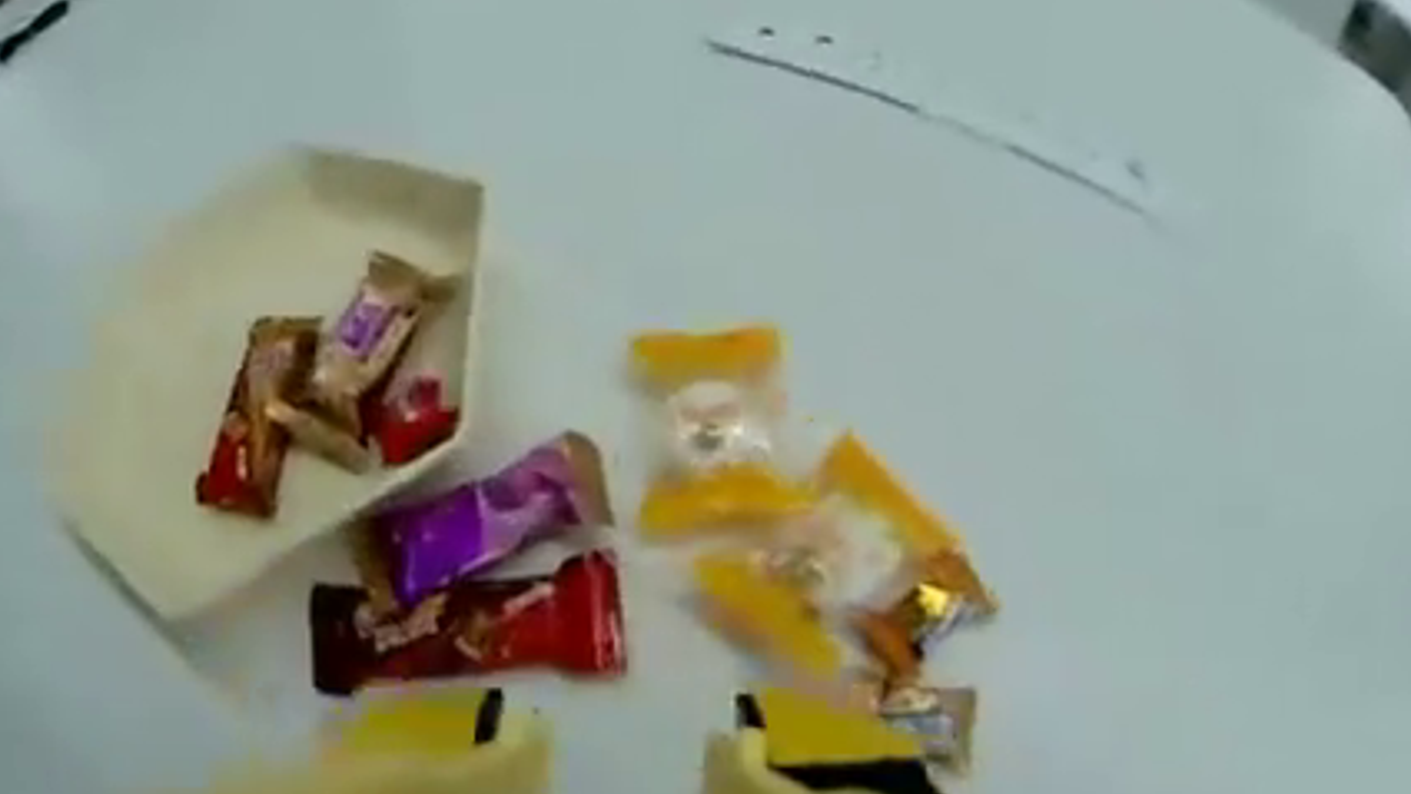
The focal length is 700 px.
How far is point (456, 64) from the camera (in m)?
0.378
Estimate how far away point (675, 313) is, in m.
0.262
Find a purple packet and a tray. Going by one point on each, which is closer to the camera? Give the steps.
Purple packet: at (416, 549), depth ≈ 19.5 cm
Tray: at (283, 244), depth ≈ 29.5 cm
Comparison: 19.5 < 29.5
Answer: purple packet
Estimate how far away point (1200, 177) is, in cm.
29.3
